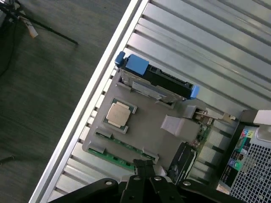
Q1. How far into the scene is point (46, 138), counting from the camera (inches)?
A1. 46.6

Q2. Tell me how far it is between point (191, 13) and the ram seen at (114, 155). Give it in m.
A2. 0.373

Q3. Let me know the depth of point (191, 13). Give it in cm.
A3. 38.8

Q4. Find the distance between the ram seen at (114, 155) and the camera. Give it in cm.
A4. 36.3

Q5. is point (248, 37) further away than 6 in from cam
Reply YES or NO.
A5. YES.

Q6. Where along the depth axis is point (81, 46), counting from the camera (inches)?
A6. 48.4

